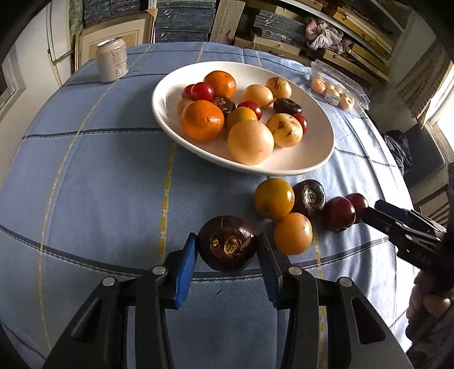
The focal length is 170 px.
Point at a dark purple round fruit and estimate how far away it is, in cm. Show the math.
Pixel: (226, 240)
Opposite edges: (226, 215), (226, 272)
Apparent size = 272 − 215 = 57 px
Physical size ≈ 3.9 cm
Distance from the camera = focal length × physical size / apparent size = 170 × 3.9 / 57 = 11.6 cm
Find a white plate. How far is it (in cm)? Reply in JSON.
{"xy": [306, 156], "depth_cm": 19.8}
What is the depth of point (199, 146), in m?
0.172
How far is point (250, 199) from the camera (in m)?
0.176
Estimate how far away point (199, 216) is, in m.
0.159
